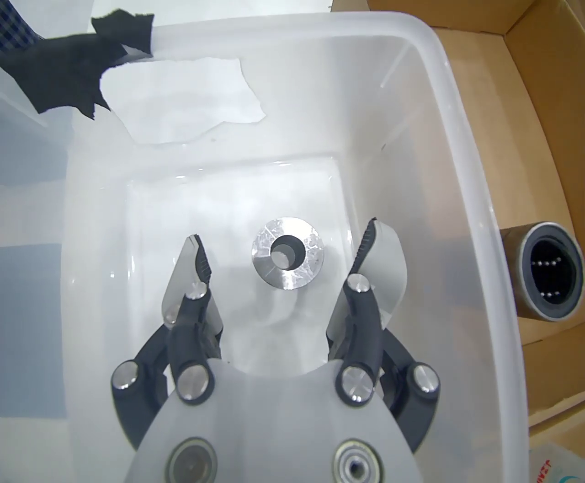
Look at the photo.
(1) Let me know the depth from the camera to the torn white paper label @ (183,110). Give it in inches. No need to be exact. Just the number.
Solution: 4
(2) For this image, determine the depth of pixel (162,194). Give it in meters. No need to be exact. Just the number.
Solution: 0.17
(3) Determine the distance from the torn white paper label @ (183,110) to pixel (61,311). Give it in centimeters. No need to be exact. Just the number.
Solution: 16
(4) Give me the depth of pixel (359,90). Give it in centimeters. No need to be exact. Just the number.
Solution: 11
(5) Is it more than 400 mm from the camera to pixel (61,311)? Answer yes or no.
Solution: no
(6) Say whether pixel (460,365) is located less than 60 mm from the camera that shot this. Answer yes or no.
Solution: no
